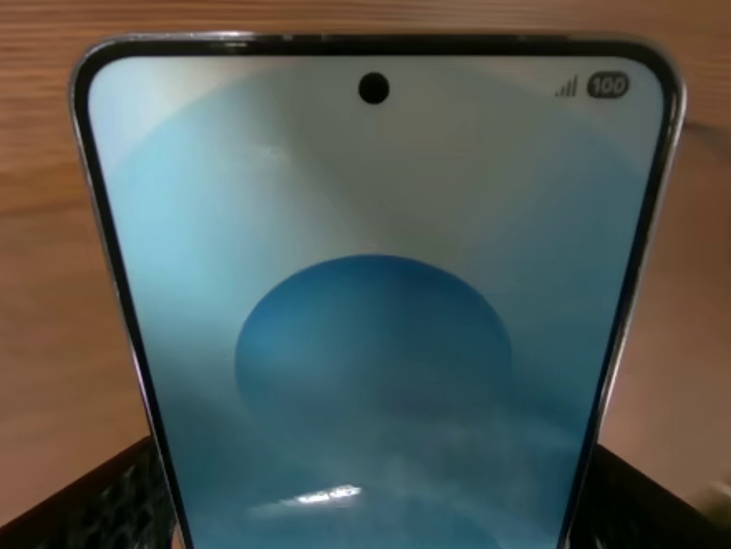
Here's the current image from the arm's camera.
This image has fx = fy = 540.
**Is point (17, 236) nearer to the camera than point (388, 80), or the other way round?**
point (388, 80)

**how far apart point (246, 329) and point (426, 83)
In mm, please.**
41

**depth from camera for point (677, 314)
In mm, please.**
380

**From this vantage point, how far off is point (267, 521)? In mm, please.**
93

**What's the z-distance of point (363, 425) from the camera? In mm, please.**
84

